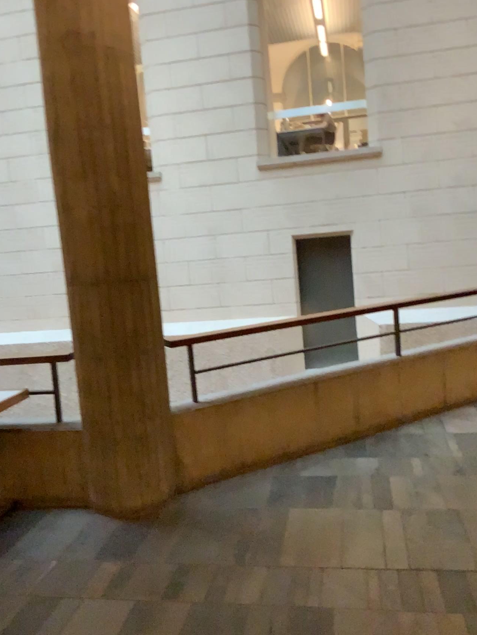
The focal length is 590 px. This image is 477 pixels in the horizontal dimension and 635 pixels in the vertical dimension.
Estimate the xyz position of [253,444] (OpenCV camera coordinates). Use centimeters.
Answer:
(10, 87, 409)

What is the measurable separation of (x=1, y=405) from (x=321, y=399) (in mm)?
2187

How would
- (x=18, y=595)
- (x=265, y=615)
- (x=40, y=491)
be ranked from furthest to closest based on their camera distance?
(x=40, y=491), (x=18, y=595), (x=265, y=615)

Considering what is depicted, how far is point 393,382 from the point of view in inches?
185

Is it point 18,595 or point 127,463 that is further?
point 127,463

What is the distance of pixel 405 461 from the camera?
393 centimetres

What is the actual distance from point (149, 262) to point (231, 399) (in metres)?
1.09

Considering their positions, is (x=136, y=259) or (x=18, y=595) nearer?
(x=18, y=595)

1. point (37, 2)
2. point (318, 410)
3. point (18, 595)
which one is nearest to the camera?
point (18, 595)

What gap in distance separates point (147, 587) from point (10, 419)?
1.64 meters

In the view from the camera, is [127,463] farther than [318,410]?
No

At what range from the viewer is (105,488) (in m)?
3.53

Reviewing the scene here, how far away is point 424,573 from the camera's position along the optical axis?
2691 millimetres

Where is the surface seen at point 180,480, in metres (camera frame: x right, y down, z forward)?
(-0.37, 1.04, 3.79)

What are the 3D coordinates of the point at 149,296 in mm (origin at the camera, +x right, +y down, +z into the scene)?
(-524, -127, 3509)

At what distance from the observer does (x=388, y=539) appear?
2992mm

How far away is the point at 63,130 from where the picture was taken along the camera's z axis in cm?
325

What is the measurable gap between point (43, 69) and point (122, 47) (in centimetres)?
45

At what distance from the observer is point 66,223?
3.34 metres

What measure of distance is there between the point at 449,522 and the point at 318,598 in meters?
0.94

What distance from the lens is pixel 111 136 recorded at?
3.26 m

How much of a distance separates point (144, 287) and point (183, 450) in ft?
3.59

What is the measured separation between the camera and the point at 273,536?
123 inches
